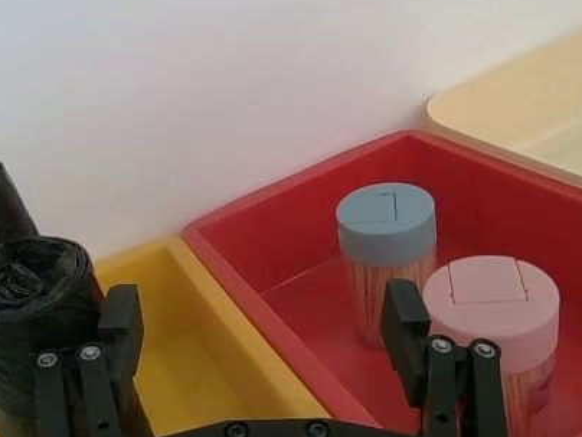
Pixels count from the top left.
Find the distance between the spot at (x=545, y=258) and the camera. Use metres. Digits only.

0.335

What's the camera's distance to the spot at (x=538, y=41), in metres? Digits only.

0.492

Report the point-to-point distance between the spot at (x=451, y=147) and the spot at (x=545, y=258). Use metres. Digits only.

0.092

Camera distance of the spot at (x=477, y=150), in metres? Digits only.

0.367

